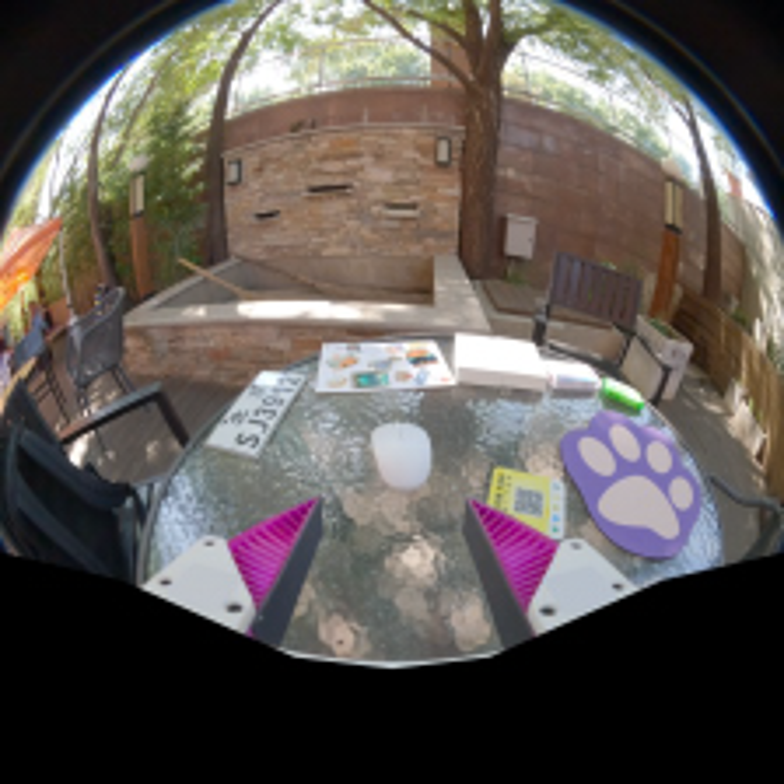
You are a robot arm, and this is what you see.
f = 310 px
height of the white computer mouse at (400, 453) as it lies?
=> 29 millimetres.
